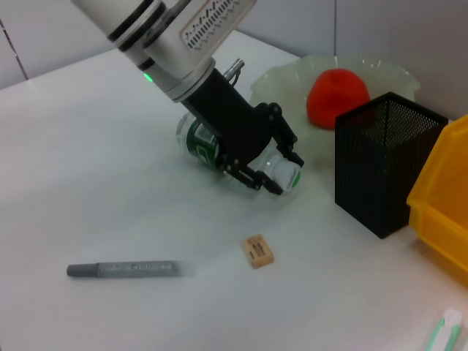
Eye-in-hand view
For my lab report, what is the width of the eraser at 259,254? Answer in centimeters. about 2.3 centimeters
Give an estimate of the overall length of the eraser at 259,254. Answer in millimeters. about 33 millimeters
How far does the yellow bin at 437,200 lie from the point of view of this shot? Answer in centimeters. about 40.5 centimeters
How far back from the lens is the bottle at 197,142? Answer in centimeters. about 53.1 centimeters
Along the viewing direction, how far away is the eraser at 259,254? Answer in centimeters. about 43.6 centimeters
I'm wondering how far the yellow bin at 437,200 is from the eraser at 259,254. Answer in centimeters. about 17.2 centimeters
